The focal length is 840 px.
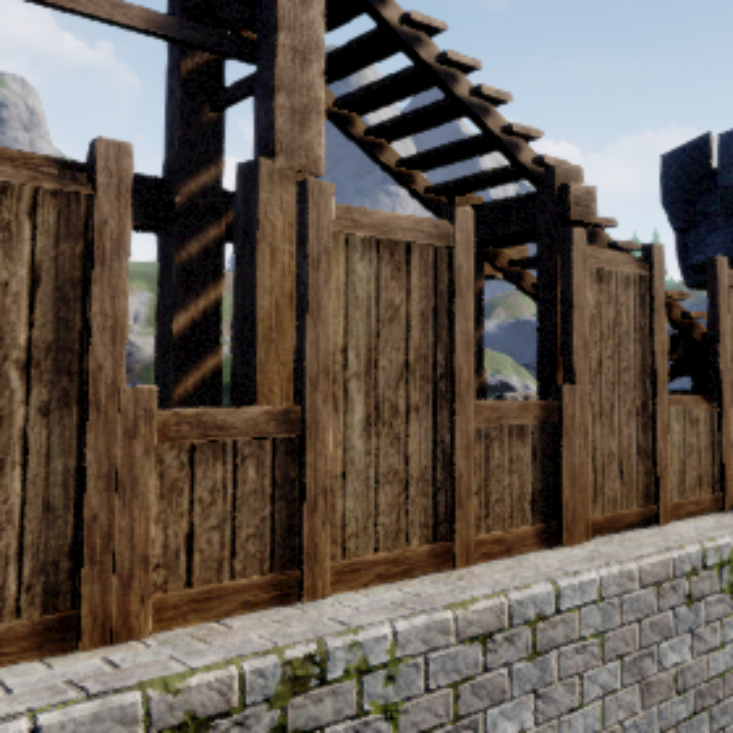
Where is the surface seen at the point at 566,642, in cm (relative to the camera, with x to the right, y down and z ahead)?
(117, 157, 477)

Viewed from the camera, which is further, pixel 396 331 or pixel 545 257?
pixel 545 257

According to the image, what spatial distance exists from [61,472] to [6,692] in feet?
2.84

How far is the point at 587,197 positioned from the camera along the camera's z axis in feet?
21.9

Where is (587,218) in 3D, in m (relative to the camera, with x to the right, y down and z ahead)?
(1.84, -1.24, 6.66)

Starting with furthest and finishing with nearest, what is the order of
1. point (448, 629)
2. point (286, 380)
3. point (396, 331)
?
point (286, 380) → point (396, 331) → point (448, 629)

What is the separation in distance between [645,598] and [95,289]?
3.64 metres

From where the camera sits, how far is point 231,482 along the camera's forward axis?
4.41 meters

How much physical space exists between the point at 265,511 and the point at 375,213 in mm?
1732

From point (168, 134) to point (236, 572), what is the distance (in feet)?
11.9

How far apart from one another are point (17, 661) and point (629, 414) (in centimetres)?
411

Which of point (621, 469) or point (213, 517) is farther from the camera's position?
point (621, 469)

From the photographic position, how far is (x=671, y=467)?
6.39 meters

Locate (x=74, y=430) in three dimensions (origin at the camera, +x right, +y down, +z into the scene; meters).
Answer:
(-1.19, 0.25, 3.98)

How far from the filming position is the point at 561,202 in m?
6.66

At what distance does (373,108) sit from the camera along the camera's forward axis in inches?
288

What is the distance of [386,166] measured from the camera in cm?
767

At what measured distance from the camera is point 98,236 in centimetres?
399

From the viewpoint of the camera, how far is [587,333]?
19.0 ft

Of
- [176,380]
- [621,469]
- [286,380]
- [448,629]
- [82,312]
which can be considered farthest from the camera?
[176,380]

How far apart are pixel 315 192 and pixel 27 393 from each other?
1686mm

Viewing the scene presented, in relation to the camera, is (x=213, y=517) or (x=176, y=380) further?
(x=176, y=380)

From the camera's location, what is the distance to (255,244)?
527 centimetres
